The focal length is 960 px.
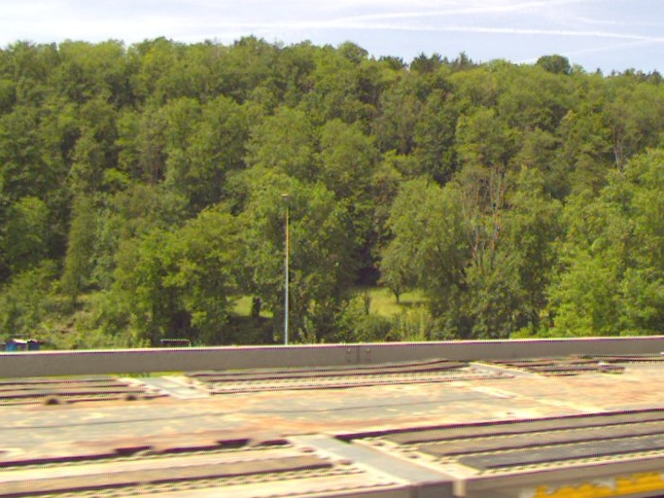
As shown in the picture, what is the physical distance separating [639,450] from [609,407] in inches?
39.7

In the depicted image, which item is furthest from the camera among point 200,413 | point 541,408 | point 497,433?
point 541,408

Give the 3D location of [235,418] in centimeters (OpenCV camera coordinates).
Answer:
(-34, 58, 339)

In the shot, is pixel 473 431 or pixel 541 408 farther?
pixel 541 408

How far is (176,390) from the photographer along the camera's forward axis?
413cm

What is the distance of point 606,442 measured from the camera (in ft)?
10.1

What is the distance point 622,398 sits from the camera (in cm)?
401

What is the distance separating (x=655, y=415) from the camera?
3515 mm

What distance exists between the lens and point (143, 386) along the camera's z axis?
416 cm

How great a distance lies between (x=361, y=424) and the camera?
3.32 meters

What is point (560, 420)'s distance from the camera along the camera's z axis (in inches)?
149

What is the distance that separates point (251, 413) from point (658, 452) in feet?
4.72

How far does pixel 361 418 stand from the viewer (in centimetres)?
345

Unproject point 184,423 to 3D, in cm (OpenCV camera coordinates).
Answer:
(-50, 57, 328)

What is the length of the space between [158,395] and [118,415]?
447mm

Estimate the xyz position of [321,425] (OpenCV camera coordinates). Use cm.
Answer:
(-3, 58, 329)

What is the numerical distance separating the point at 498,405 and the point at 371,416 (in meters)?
0.61

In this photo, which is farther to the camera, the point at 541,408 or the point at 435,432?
the point at 541,408

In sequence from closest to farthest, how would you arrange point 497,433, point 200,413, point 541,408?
point 497,433, point 200,413, point 541,408

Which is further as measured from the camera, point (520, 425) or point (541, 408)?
point (541, 408)

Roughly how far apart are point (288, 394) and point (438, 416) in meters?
0.77

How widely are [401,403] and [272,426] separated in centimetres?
80

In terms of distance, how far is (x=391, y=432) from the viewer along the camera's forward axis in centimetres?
314
